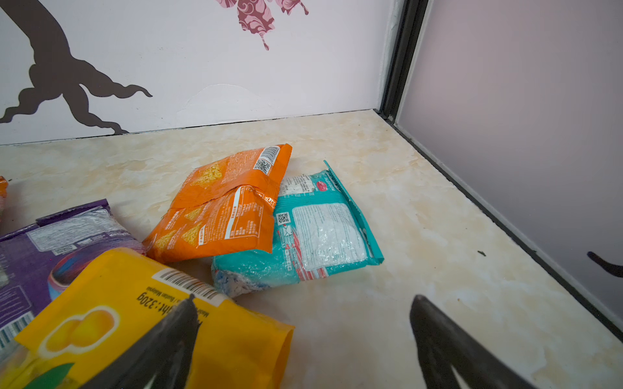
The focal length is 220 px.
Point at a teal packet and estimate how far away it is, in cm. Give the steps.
Location: (323, 238)
Edge pixels: (279, 192), (301, 280)
Apparent size = sqrt((301 - 279)^2 + (280 - 192)^2) = 91 px
Real size ≈ 8.2 cm
Distance = focal length * real size / apparent size = 220 * 8.2 / 91 = 19.8 cm
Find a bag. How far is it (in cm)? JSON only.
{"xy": [217, 219], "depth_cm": 18.3}
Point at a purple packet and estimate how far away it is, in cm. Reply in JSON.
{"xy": [46, 252], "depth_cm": 17.2}
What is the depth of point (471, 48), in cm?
30.9
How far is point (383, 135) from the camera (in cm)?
38.5
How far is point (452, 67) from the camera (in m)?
0.34
